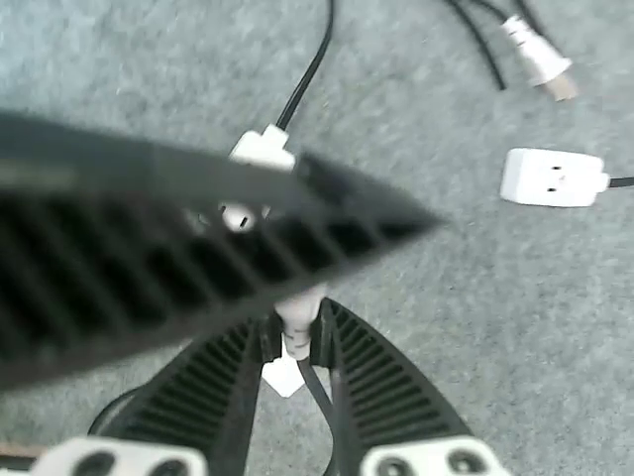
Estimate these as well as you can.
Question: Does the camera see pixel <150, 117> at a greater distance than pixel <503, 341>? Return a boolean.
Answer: False

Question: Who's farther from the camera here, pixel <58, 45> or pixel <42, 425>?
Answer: Pixel <42, 425>

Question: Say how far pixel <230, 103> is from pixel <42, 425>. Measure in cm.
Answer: 20.3 cm

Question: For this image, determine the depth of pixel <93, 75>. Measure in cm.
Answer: 21.2 cm

